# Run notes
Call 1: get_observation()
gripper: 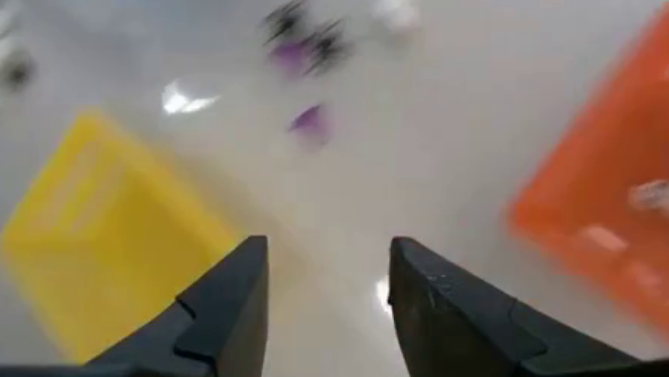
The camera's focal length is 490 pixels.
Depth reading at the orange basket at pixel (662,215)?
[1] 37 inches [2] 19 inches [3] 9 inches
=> [3]
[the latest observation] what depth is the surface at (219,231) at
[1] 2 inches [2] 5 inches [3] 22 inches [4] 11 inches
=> [4]
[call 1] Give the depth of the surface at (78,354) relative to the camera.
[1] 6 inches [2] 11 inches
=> [2]
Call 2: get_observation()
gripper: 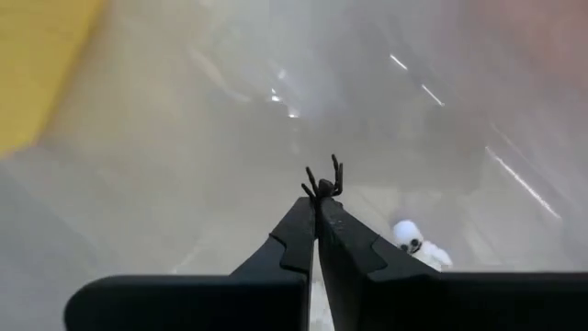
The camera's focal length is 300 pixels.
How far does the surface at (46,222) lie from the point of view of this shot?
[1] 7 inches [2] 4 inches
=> [1]
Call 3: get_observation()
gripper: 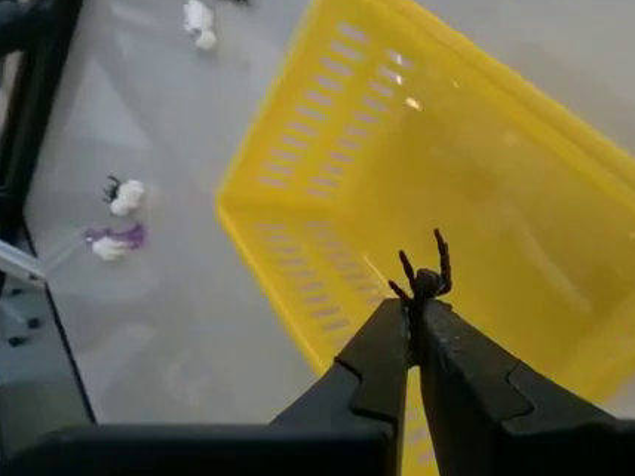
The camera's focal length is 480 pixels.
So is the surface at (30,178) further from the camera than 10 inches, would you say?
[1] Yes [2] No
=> [1]
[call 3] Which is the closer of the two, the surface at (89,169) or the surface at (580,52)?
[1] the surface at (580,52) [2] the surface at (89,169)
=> [1]
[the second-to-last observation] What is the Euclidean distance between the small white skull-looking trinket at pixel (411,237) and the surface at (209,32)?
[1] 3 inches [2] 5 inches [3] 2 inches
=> [2]
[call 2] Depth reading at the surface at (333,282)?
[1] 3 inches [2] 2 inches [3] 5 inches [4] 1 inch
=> [1]
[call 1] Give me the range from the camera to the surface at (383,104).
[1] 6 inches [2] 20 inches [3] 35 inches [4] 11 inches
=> [4]
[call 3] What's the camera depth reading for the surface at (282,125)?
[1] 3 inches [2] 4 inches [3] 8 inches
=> [3]
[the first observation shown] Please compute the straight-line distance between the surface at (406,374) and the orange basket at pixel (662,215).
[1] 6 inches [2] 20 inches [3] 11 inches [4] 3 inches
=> [1]
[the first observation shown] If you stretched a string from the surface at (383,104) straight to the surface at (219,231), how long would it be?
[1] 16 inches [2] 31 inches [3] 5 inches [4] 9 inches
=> [3]
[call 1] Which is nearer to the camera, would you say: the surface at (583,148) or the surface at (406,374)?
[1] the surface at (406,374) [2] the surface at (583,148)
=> [2]
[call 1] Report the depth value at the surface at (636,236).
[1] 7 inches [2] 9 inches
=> [2]
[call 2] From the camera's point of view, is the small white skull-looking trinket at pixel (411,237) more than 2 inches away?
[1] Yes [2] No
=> [1]
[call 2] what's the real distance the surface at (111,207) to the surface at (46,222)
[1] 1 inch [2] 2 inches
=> [2]
